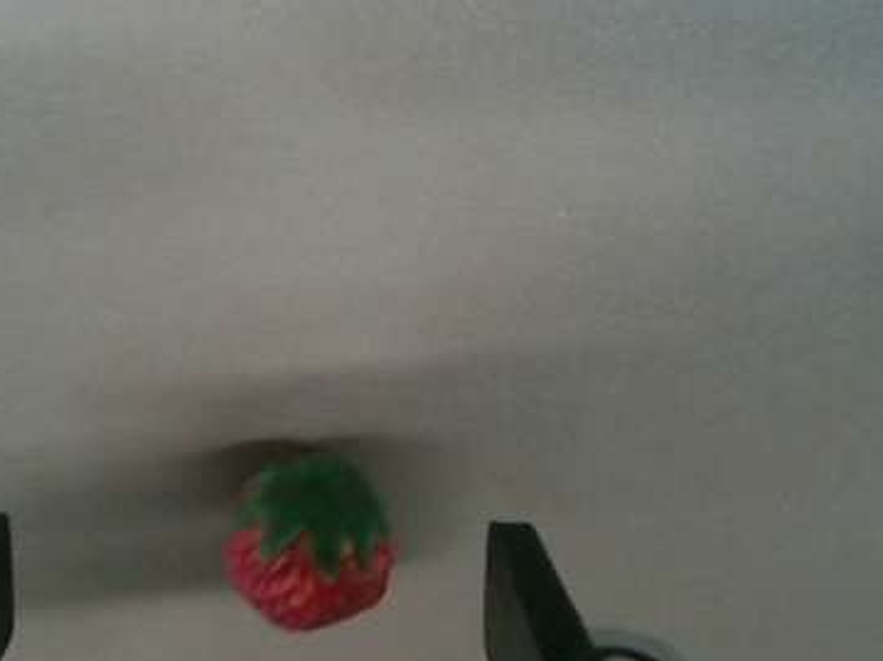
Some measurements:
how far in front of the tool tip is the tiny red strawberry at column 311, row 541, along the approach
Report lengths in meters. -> Close to 0.009 meters.
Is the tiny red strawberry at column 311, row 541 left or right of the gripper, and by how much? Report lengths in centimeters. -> Estimate: 1.1 centimeters to the right.
